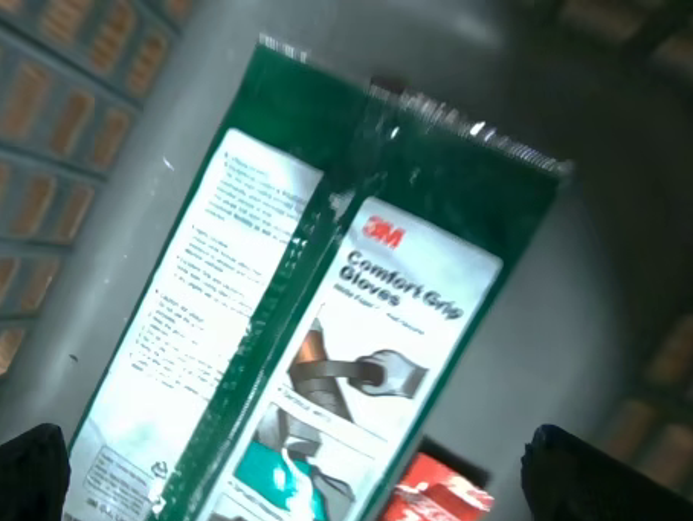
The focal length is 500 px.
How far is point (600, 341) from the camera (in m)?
0.196
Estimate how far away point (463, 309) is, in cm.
20.1
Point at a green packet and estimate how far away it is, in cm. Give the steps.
Location: (367, 203)
Edges: (152, 279), (426, 410)
Apparent size = √((426 − 152)² + (410 − 279)²) = 304 px
Actual size ≈ 13.2 cm
Depth = focal length × actual size ÷ apparent size = 500 × 13.2 ÷ 304 = 21.7 cm
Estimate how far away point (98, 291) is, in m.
0.239
